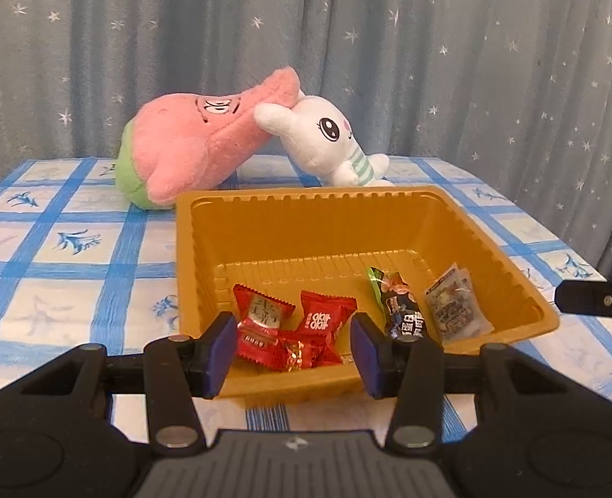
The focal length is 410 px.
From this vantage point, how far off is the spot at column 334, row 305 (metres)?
0.301
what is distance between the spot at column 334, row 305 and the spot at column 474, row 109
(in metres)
0.669
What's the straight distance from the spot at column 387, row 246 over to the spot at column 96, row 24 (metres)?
0.562
